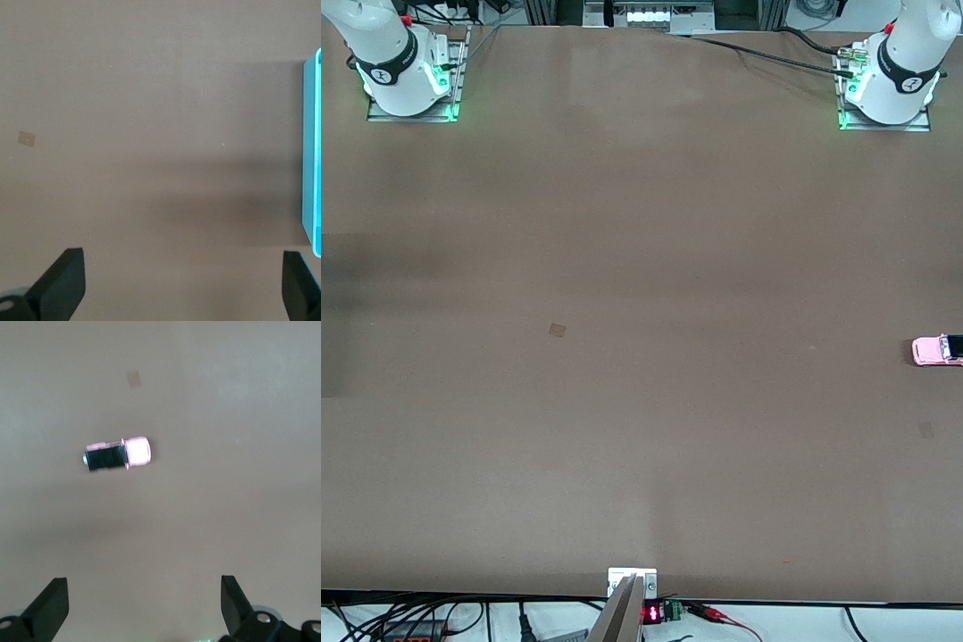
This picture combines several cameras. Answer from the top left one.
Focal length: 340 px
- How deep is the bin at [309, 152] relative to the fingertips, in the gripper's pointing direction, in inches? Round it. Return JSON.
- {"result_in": 15}
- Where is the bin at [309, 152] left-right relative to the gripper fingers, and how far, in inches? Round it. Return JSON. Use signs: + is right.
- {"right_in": 7}
